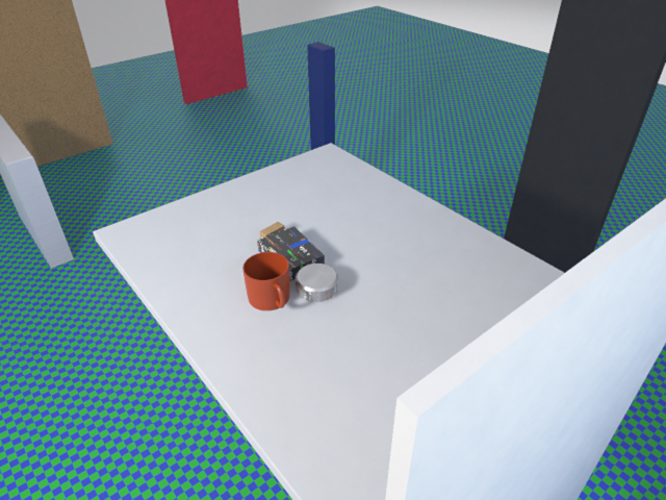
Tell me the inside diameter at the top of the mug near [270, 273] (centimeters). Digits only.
8.2

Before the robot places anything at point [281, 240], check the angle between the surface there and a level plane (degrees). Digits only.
0

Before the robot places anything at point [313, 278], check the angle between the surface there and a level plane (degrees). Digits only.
0

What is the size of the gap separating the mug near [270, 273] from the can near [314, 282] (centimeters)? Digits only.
1.2

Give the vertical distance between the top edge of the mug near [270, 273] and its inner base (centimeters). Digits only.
7.6

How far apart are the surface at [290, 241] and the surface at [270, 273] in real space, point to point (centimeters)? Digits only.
10.4

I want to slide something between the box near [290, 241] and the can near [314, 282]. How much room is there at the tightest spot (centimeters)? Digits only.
0.7

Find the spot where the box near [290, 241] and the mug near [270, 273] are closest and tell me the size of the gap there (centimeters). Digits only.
0.7

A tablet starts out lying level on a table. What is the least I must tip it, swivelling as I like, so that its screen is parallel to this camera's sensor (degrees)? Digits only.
52

